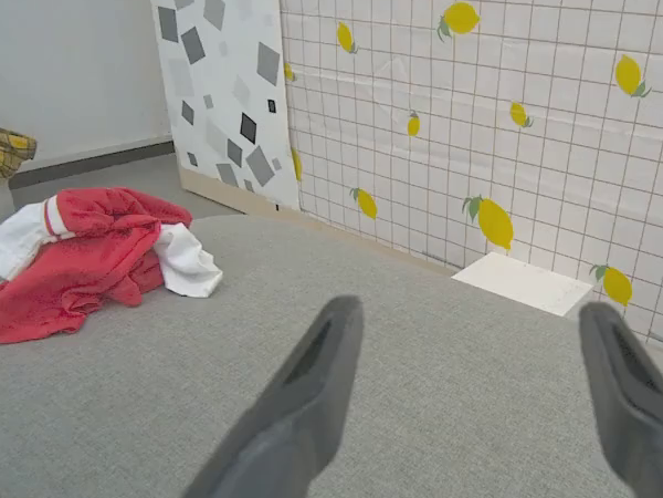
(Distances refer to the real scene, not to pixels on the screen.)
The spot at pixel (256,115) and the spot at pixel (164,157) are 83.1cm apart.
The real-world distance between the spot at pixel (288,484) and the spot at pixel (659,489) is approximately 5.1cm.
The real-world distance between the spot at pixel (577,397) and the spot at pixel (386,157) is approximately 88.0cm.
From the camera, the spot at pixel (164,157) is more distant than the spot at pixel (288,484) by 207.0cm.
